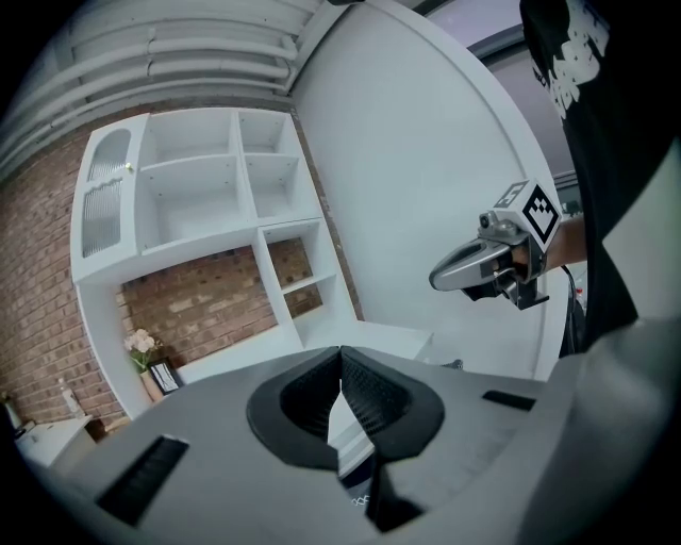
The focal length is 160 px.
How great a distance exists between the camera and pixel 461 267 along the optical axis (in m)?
0.151

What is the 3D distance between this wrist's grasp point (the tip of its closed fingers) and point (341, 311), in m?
0.686

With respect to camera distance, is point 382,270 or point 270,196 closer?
point 270,196

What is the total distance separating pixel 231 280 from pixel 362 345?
26.75 inches

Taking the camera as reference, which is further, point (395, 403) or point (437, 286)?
point (437, 286)

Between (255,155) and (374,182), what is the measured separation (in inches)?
23.51

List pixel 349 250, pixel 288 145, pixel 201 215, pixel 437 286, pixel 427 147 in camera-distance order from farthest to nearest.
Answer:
pixel 349 250, pixel 288 145, pixel 201 215, pixel 427 147, pixel 437 286

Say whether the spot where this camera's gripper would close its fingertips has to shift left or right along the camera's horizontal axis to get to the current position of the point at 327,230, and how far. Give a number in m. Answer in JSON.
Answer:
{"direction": "left", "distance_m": 0.056}

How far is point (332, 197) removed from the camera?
108.5 centimetres

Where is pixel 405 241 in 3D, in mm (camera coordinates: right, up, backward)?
(344, 147, -768)

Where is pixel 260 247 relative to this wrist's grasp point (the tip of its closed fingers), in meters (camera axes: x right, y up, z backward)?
(-0.295, 0.137, -0.447)

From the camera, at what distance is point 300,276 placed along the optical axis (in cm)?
94.0

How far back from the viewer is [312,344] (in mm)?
619

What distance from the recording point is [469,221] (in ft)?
1.681

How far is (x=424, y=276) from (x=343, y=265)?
1.831 feet

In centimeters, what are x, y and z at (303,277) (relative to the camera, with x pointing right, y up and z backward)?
(-20.5, -4.4, -95.2)

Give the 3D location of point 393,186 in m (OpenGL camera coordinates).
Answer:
(0.276, 0.416, -0.724)

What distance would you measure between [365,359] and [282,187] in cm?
98.3

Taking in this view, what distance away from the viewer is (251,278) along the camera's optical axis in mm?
778

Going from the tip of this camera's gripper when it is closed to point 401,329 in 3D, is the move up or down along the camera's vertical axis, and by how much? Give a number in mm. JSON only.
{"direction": "down", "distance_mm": 162}

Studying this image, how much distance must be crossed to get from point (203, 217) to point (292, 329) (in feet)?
2.160

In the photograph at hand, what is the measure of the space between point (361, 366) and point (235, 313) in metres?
0.829

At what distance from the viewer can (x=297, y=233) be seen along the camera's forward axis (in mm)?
777

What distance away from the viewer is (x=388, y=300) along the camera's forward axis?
0.967 meters

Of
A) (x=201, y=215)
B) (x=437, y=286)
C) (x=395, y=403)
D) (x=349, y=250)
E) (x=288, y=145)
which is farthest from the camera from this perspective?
(x=349, y=250)

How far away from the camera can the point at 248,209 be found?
520 mm

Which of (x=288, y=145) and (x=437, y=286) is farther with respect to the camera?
(x=288, y=145)
